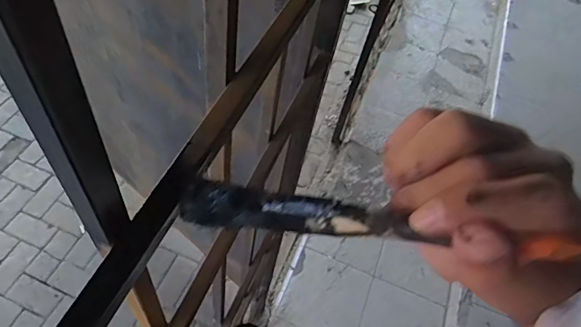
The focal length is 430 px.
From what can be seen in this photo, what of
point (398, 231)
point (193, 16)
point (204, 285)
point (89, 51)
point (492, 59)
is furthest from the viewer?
point (492, 59)

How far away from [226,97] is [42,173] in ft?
6.473

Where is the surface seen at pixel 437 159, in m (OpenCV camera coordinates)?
(0.065, -0.002, 0.189)

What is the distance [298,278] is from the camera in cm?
159.9

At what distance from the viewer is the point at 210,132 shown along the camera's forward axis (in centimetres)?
24.2

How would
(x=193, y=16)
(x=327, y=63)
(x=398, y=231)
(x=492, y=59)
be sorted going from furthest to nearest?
(x=492, y=59) > (x=193, y=16) > (x=327, y=63) > (x=398, y=231)

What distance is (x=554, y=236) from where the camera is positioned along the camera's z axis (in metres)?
0.170

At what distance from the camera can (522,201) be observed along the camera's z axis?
163 millimetres

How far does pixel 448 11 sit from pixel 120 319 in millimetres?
2382

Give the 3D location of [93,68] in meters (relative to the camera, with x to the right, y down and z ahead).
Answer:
(-0.578, -0.280, 1.266)

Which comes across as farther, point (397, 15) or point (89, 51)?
point (397, 15)

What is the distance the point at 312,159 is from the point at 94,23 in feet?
3.953

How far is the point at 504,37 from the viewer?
2.420m

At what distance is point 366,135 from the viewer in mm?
2081

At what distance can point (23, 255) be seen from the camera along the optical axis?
1.730 m

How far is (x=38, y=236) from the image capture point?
1775mm

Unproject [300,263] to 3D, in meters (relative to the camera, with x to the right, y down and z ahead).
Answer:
(0.041, 0.381, 1.656)

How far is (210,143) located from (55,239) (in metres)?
1.806

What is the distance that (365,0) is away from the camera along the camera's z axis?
270.2cm

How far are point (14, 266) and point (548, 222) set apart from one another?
1.965 m

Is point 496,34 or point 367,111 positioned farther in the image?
point 496,34

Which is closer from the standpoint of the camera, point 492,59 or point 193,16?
point 193,16

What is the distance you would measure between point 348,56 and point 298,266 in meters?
1.369
